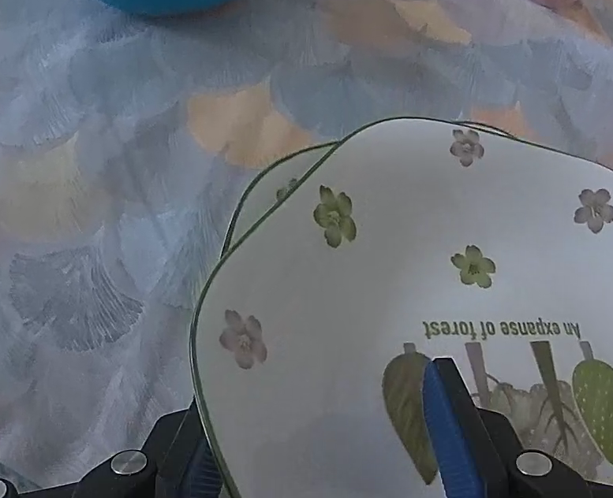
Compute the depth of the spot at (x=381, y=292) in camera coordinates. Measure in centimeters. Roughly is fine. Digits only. 15
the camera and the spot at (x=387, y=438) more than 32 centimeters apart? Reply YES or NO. NO
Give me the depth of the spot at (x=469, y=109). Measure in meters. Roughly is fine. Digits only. 0.24
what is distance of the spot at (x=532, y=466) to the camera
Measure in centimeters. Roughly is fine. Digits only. 7
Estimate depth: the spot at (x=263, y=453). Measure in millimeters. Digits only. 107
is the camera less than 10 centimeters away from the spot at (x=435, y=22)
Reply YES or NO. NO
